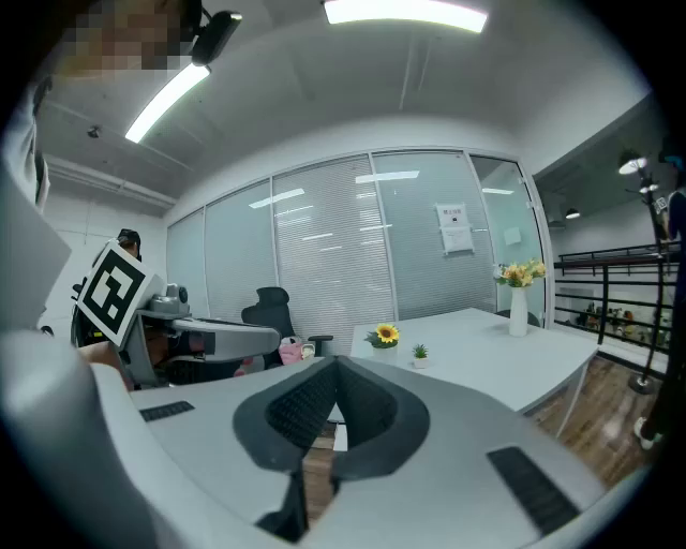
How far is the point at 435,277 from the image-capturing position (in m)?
1.342

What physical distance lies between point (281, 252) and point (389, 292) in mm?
1088

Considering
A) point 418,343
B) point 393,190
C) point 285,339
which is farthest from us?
point 393,190

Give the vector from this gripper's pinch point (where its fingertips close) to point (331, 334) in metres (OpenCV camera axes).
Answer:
(-0.062, 0.516, 1.345)

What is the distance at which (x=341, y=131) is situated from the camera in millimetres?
1465

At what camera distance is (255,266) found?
1.553 metres

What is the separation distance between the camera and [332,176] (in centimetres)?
147.6

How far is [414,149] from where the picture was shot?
1360 millimetres

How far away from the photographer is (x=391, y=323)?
1.173 m

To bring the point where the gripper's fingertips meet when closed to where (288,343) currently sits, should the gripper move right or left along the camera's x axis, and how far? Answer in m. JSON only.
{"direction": "left", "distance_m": 0.384}

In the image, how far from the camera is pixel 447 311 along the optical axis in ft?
4.312

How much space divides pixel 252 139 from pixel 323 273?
198.7cm

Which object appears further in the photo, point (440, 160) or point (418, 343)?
point (440, 160)

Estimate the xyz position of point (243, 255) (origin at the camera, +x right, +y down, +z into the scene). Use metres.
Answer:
(-1.012, -0.183, 1.573)

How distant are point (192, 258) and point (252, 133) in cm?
182.8

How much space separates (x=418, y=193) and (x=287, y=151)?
147.9 cm

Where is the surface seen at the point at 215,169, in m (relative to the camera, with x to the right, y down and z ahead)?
(-1.666, -1.396, 1.657)

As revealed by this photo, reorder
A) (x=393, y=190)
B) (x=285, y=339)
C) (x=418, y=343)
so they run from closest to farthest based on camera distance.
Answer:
(x=418, y=343)
(x=285, y=339)
(x=393, y=190)

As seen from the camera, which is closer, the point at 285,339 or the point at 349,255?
the point at 285,339

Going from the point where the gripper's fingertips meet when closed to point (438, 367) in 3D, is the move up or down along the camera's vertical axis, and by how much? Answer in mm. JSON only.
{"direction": "down", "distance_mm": 301}

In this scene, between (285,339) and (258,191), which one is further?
(258,191)

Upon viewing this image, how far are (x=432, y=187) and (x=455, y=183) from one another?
27.2 centimetres

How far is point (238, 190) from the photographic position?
5.212 feet

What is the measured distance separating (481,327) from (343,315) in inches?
41.69

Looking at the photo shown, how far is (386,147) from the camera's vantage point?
1.391 m

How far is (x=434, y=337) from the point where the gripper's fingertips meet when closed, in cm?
88.7

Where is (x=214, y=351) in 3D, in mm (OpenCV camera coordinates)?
(-98, 62, 102)
